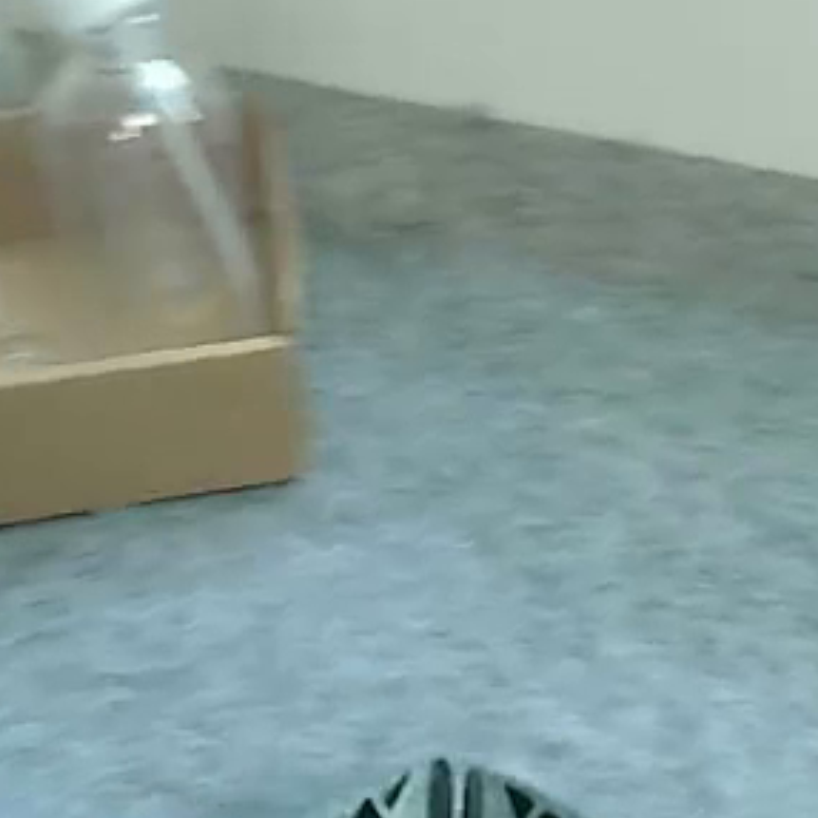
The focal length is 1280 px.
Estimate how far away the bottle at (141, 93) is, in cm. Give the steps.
True size ≈ 3.9 cm
Opposite edges: (40, 116), (218, 77)
Size in the image = √((218 - 40)² + (116 - 77)²) = 182 px
Distance = focal length × true size / size in the image = 1280 × 3.9 / 182 = 27.4 cm
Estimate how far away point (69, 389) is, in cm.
28.5
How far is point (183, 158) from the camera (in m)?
0.283
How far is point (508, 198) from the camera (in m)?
0.437
